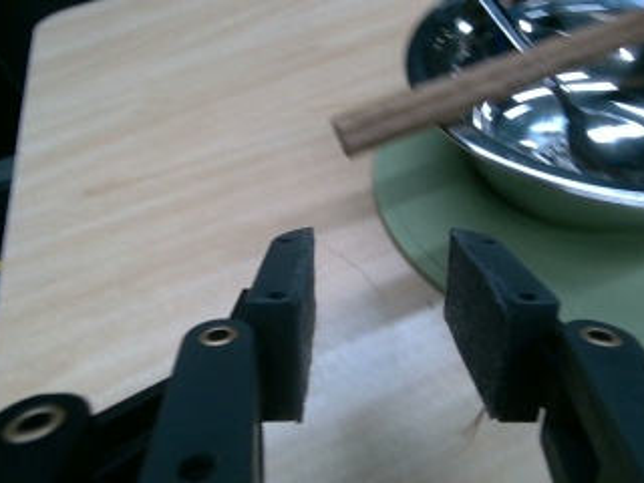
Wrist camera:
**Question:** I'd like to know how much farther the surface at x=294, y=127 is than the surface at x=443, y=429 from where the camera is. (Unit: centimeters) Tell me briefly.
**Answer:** By about 9.4 cm.

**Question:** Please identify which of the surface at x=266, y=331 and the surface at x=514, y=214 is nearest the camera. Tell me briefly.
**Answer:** Closer: the surface at x=266, y=331

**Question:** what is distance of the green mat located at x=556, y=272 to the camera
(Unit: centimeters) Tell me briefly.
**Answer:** About 14.1 cm.

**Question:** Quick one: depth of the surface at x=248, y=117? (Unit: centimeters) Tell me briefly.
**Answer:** 22.9 cm from the camera.

